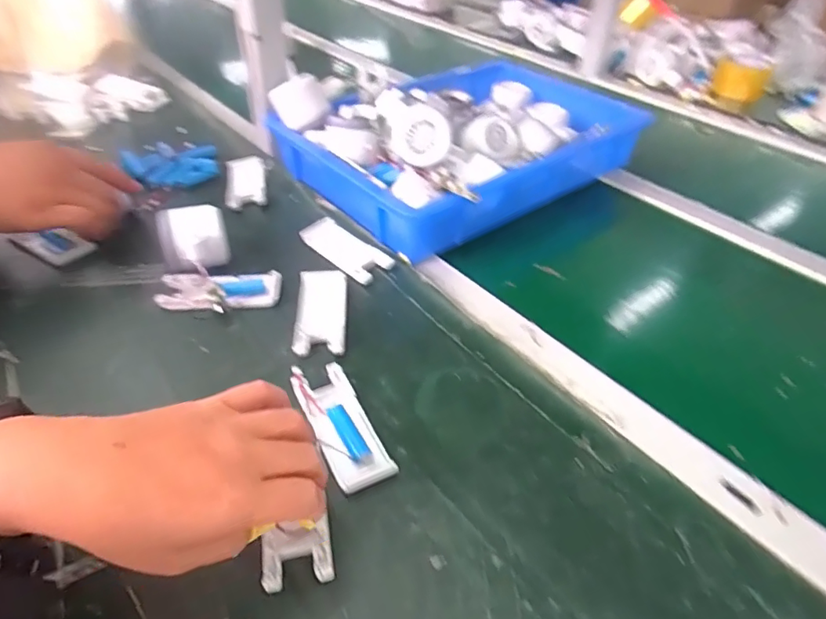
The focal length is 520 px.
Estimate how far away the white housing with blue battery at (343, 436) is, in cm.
38.3
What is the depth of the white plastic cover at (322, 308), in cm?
47.7
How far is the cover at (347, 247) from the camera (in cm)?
54.3
